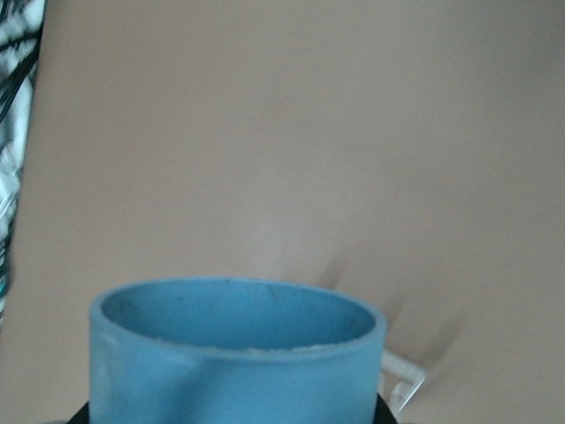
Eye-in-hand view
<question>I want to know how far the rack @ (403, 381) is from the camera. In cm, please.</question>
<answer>58.6 cm</answer>
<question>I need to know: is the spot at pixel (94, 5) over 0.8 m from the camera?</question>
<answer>no</answer>
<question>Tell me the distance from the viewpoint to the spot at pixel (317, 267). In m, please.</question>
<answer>0.570 m</answer>
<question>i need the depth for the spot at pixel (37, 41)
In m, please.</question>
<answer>0.574 m</answer>
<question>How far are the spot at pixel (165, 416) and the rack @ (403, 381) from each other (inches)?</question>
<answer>22.3 in</answer>
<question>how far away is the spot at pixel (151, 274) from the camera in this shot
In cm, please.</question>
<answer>64.2 cm</answer>
